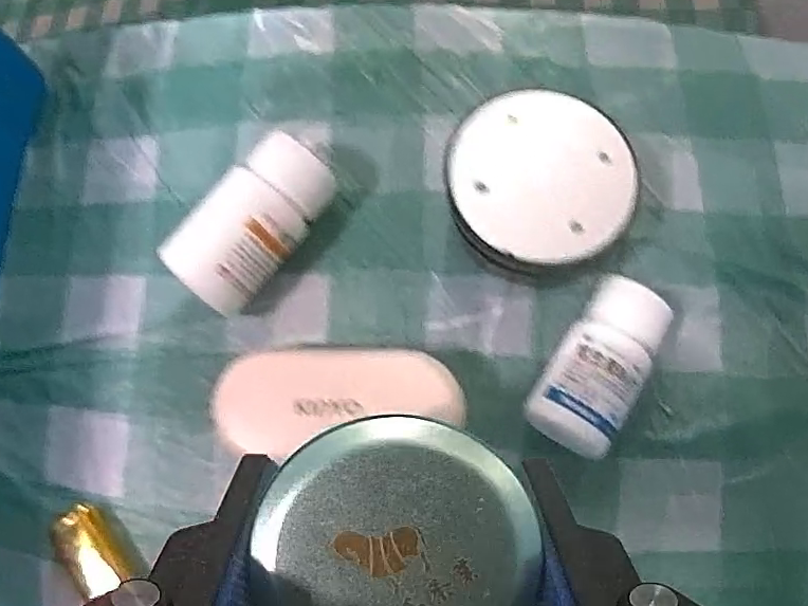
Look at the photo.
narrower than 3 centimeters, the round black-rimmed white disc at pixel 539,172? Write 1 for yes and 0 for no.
0
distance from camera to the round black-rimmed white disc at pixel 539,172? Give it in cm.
19.0 centimeters
